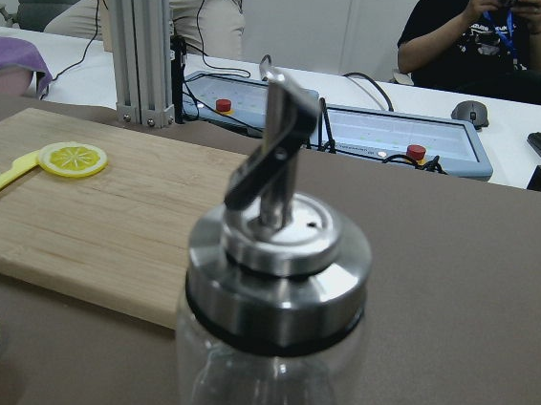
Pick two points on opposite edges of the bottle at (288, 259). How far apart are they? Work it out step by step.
Real size ≈ 5.4 cm
Edges: (188, 253), (370, 265)
Apparent size = √((370 - 188)² + (265 - 253)²) = 182 px
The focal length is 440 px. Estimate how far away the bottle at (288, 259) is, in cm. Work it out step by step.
Distance = focal length × real size / apparent size = 440 × 5.4 / 182 = 13.1 cm
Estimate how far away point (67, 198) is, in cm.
39.3
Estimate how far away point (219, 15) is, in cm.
136.5
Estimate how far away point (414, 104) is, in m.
1.004
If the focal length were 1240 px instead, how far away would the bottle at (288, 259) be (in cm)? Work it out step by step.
Distance = focal length × real size / apparent size = 1240 × 5.4 / 182 = 36.8 cm
